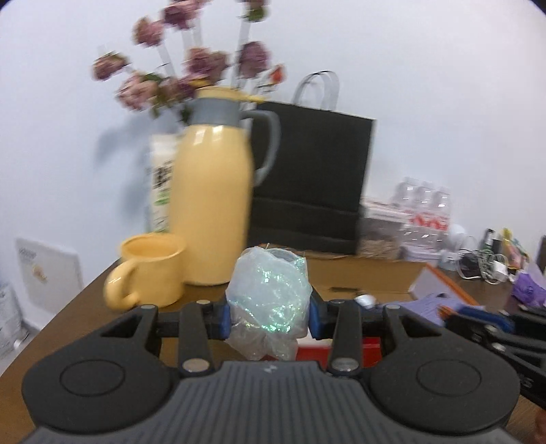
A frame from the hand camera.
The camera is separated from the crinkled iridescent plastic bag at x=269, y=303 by 5 inches.
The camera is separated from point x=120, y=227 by 26 inches.
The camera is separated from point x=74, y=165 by 23 inches.
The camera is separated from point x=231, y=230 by 16 inches.
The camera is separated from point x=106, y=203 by 25 inches.
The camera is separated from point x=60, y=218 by 25 inches.
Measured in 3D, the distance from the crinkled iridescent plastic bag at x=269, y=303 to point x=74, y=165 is 32 inches.
